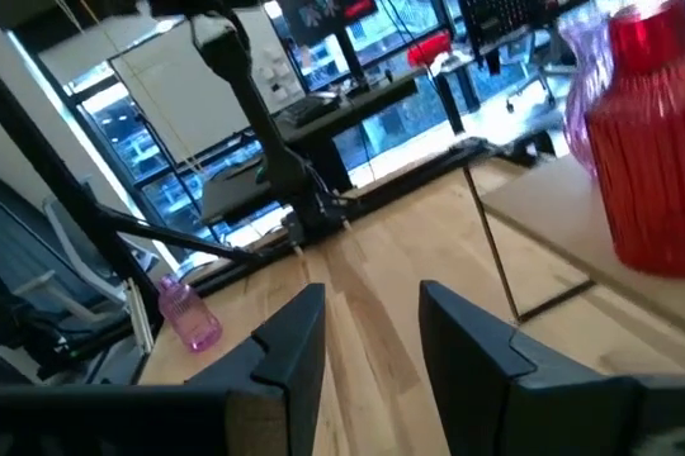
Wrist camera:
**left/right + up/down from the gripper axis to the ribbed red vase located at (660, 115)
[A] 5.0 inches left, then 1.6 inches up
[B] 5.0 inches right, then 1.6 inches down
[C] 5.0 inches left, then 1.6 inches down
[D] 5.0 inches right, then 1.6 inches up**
[D]

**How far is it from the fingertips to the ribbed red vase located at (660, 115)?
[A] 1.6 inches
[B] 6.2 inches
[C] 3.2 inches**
[B]

